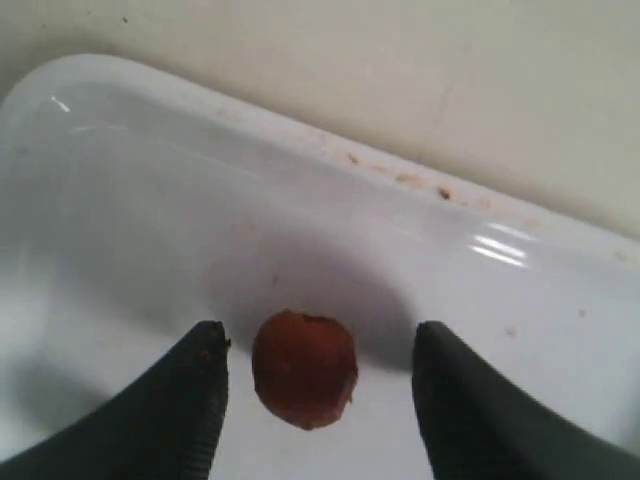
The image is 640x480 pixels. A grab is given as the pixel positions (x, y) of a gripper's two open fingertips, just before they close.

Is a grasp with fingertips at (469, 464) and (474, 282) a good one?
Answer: No

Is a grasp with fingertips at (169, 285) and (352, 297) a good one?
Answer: No

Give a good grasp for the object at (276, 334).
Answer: [[217, 321], [400, 388]]

